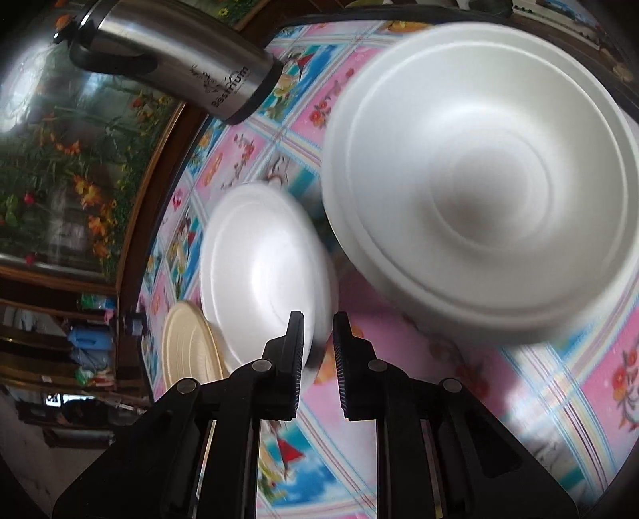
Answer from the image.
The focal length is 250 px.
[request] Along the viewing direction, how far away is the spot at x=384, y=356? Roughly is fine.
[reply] 0.14 meters
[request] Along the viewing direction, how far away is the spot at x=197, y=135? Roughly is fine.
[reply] 0.41 meters
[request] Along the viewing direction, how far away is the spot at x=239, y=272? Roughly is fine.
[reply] 0.17 meters
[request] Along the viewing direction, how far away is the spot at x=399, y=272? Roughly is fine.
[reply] 0.09 meters
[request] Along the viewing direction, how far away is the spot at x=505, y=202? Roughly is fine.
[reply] 0.10 meters
